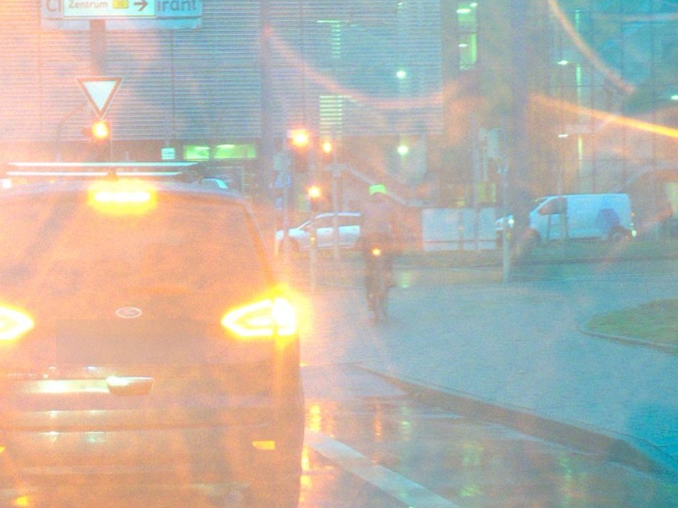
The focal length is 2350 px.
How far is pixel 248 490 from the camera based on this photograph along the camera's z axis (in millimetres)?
10646

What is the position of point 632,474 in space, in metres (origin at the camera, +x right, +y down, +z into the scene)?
(2.16, 1.61, 17.38)

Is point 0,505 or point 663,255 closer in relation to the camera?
point 0,505

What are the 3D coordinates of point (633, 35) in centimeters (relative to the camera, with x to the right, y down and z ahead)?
(215, -159, 1728)

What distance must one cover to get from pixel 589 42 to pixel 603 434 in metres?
2.87

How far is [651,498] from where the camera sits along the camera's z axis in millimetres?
17292

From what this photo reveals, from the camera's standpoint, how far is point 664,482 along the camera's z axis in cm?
1721

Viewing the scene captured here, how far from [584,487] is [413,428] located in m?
6.70

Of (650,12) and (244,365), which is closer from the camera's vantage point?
(244,365)

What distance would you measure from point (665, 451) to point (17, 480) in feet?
25.6

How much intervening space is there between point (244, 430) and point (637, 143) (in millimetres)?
7396

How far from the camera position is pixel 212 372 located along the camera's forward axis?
10.6m

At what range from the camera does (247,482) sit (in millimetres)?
10697

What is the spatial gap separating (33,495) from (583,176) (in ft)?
25.2

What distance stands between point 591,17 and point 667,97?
2.63 ft

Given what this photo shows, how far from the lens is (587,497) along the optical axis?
682 inches

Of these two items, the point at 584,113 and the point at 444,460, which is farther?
the point at 584,113

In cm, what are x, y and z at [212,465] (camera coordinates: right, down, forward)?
(-57, 95, 1065)

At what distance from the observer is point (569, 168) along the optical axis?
57.0 feet

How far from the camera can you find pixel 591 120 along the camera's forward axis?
1740 centimetres

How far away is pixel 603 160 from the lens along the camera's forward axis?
17.5 m
